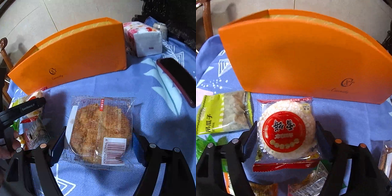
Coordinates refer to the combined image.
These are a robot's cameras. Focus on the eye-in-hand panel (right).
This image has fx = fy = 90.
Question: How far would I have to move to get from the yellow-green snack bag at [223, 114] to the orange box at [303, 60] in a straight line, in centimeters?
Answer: They're about 12.4 centimeters apart.

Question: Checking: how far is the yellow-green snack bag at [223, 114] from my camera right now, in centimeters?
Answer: Roughly 9.9 centimeters from the viewpoint.

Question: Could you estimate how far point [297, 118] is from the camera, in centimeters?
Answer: Roughly 10.9 centimeters.

